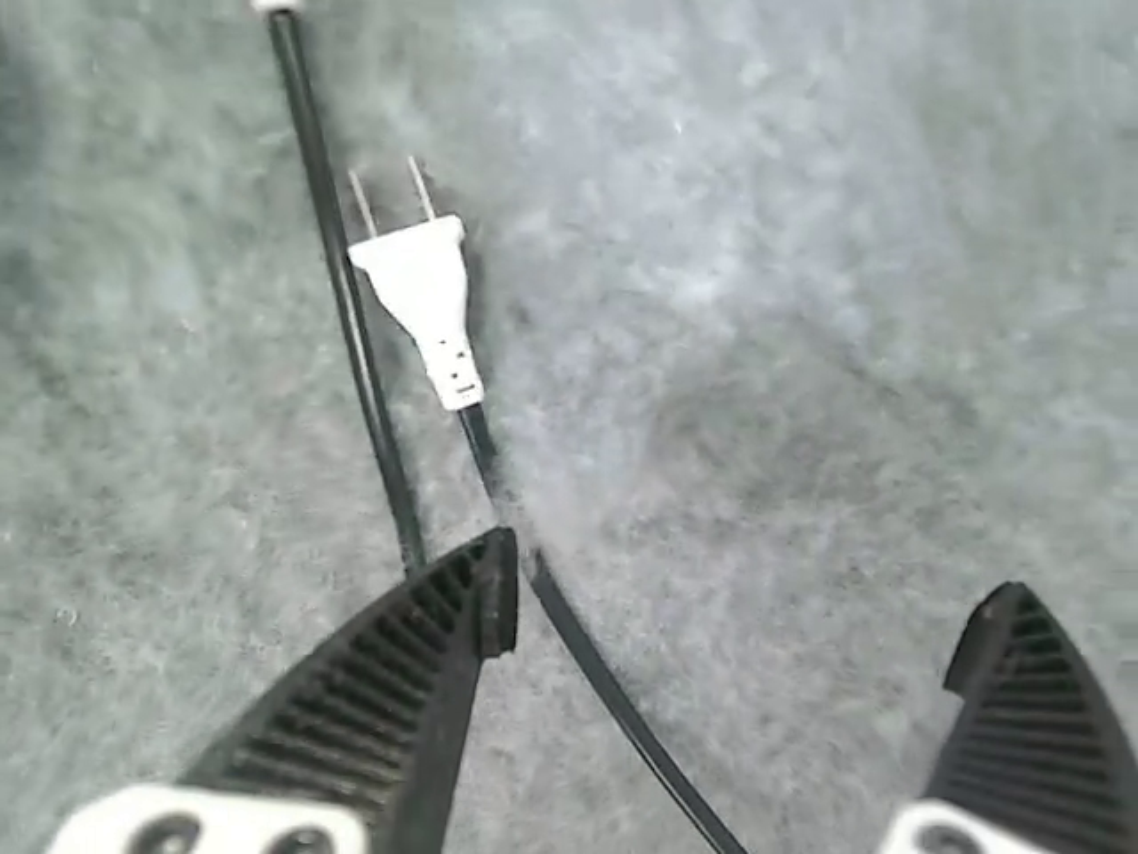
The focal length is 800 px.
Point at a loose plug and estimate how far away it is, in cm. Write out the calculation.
Location: (424, 274)
Endpoints: (375, 292), (467, 280)
Size in the image = √((467 - 375)² + (292 - 280)²) = 93 px
Real size ≈ 1.9 cm
Distance from the camera = focal length · real size / size in the image = 800 · 1.9 / 93 = 16.3 cm
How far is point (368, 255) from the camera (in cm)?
16.3
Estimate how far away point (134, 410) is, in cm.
17.3
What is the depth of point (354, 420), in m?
0.177
